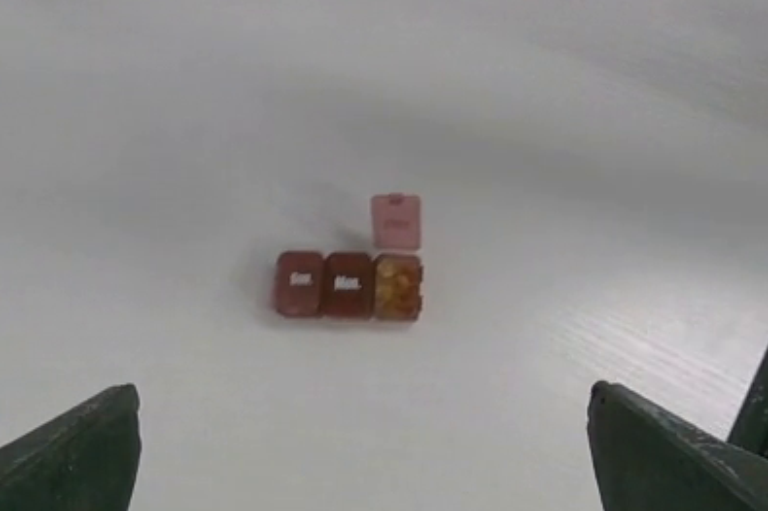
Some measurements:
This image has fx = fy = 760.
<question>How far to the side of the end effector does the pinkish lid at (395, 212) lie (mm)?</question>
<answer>right 15 millimetres</answer>
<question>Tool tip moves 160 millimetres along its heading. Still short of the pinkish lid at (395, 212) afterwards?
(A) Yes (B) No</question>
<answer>A</answer>
